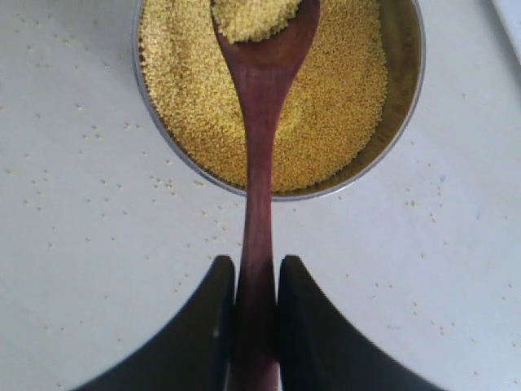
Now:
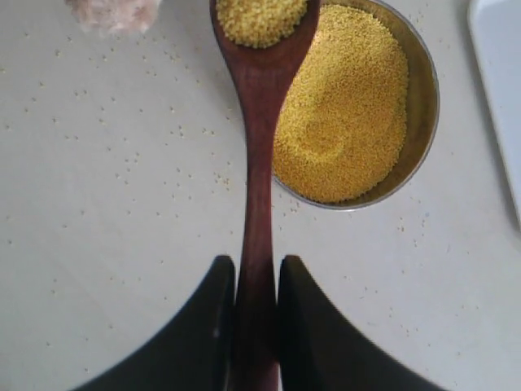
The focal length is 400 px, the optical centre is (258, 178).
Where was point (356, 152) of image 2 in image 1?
[322, 117]
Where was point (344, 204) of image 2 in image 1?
[315, 188]
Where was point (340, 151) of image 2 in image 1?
[298, 119]
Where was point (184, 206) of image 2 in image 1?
[120, 224]
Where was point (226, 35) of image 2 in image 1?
moved
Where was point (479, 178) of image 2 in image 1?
[505, 120]
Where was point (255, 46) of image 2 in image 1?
moved
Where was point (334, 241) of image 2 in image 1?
[325, 234]
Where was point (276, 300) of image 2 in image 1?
on the gripper
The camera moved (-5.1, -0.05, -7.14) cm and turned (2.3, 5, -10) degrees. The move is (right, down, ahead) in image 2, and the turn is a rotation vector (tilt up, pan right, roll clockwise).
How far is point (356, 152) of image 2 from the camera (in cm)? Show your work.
Same point in image 1: (322, 117)
Lens distortion: small
With the camera's turn undone = (322, 117) rotated by (-2.3, -5, 10) degrees = (295, 143)
Shift in x = 295 - 356 = -61 px
Pixels from centre = 295 - 258 = 37 px
Depth = (focal length * move right - pixels from centre * move ahead) / shift = (400 * (-5.1) - 37 * (-7.14)) / (-61) = (-2040 - (-264.18)) / (-61) = -1775.82 / (-61) = 29.1 cm
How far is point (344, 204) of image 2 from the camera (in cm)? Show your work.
Same point in image 1: (315, 188)
Lens distortion: small
With the camera's turn undone = (315, 188) rotated by (-2.3, -5, 10) degrees = (276, 211)
Shift in x = 276 - 344 = -68 px
Pixels from centre = 276 - 258 = 18 px
Depth = (focal length * move right - pixels from centre * move ahead) / shift = (400 * (-5.1) - 18 * (-7.14)) / (-68) = (-2040 - (-128.52)) / (-68) = -1911.48 / (-68) = 28.1 cm
